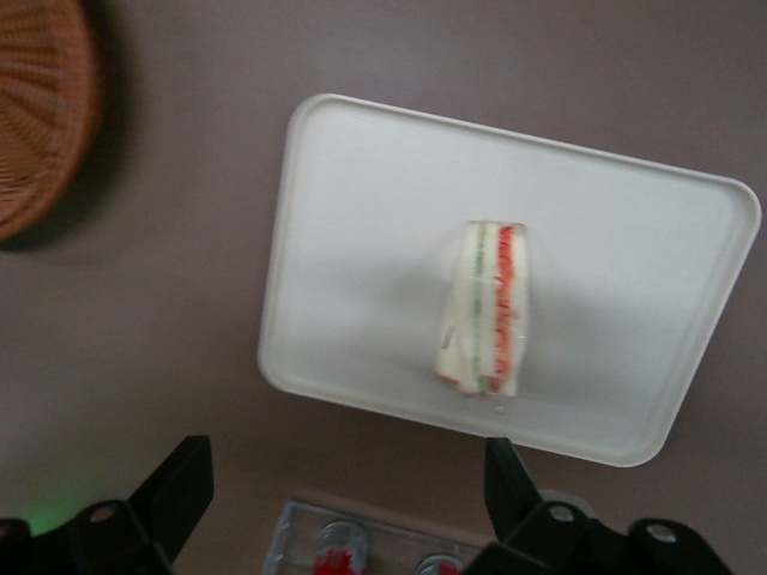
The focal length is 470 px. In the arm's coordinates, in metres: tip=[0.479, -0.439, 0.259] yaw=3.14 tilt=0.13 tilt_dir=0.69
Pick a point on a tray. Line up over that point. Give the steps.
Tray: pixel (358, 238)
Where the gripper would land: (399, 282)
Offset right in the image ≈ -0.034 m
Offset up in the image ≈ 0.039 m
Image right, in the arm's axes = (cos(yaw), sin(yaw)) = (cos(3.14), sin(3.14)) = (-1.000, 0.002)
Image up, in the arm's axes = (-sin(yaw), cos(yaw)) = (-0.002, -1.000)
Move = offset right · image right + offset up · image up = -0.034 · (-1.000, 0.002) + 0.039 · (-0.002, -1.000) = (0.034, -0.039) m
Target = tip + move = (0.479, -0.439) + (0.034, -0.039) = (0.513, -0.478) m
Length of the move = √(0.034² + (-0.039)²) = 0.052 m
Lined up before moving (within 0.02 m)? 0.052 ≥ 0.02, so no
